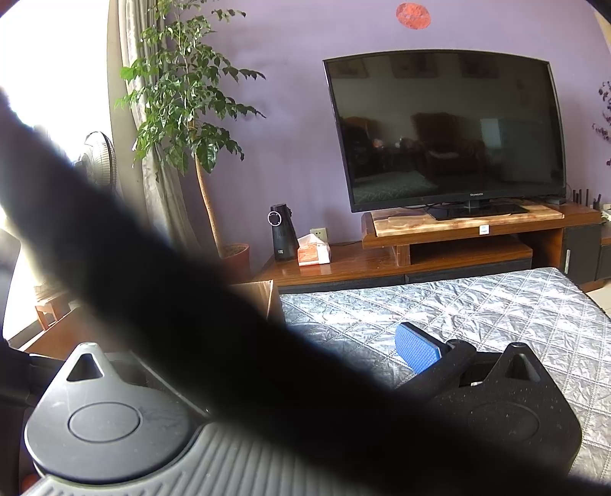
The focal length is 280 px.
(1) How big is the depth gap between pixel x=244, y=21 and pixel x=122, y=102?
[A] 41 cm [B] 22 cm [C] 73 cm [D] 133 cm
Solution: B
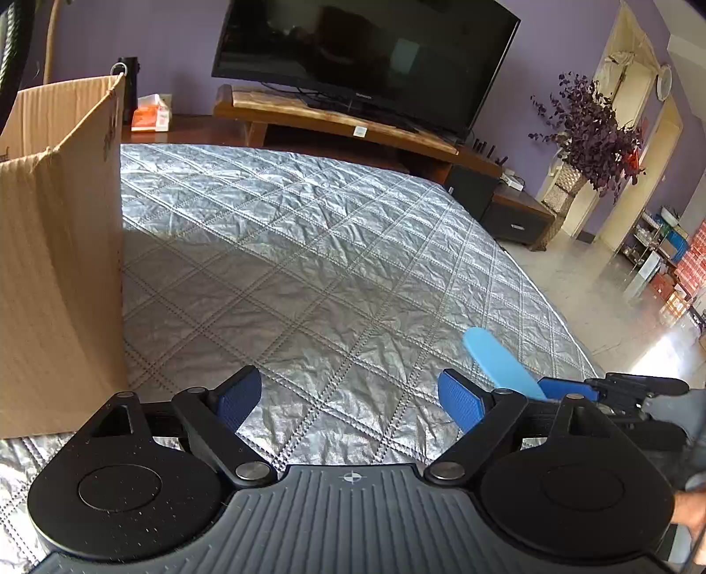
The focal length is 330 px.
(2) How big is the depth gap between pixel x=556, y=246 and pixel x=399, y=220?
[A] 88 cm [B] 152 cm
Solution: B
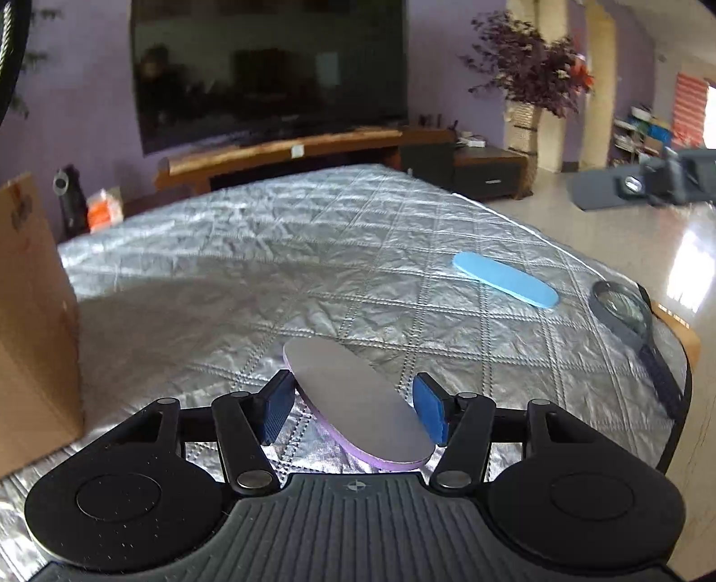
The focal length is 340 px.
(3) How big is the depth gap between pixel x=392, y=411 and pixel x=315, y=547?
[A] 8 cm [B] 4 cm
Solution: A
